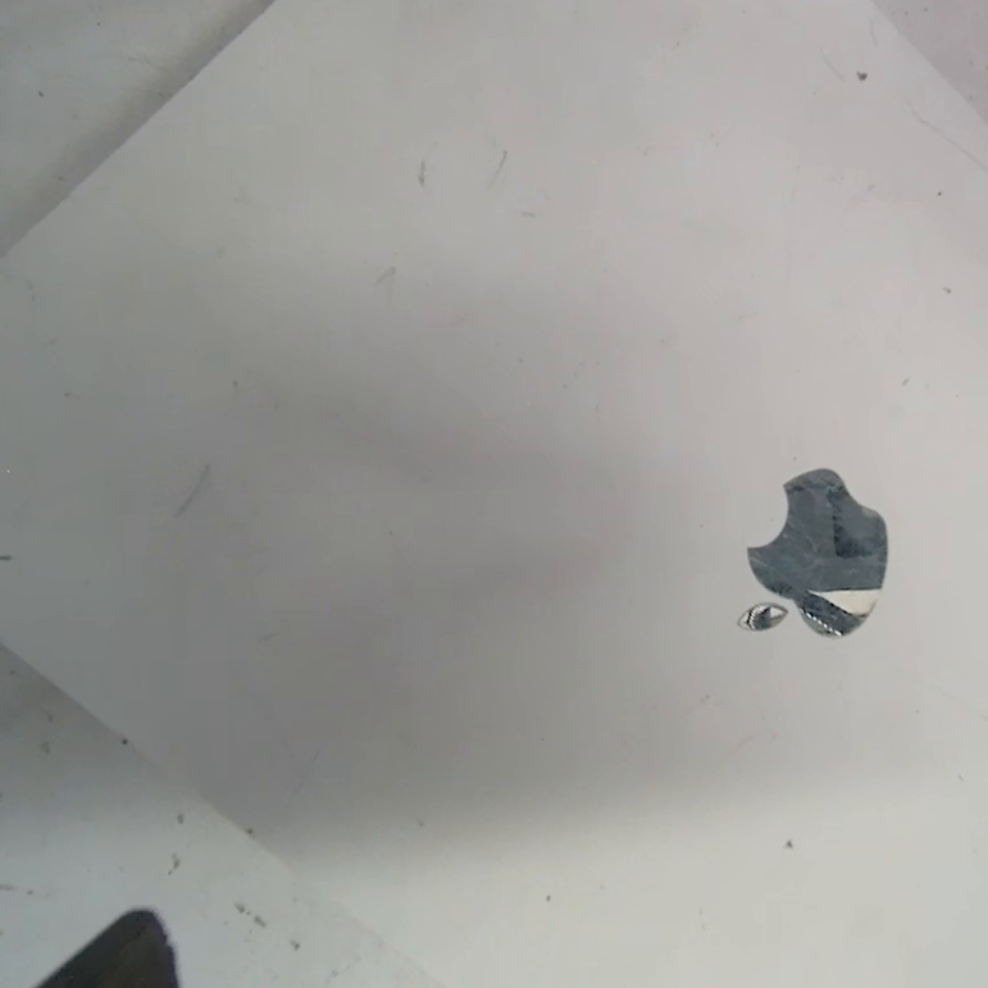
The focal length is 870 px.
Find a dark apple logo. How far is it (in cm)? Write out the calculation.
Position in the image: (822, 561)
Edge pixels: (788, 598), (864, 506)
Size in the image = √((864 − 788)² + (598 − 506)²) = 119 px
Physical size ≈ 2.6 cm
Depth = focal length × physical size / size in the image = 870 × 2.6 / 119 = 19.0 cm
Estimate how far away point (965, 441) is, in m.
0.20
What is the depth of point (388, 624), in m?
0.16
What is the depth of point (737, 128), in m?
0.19
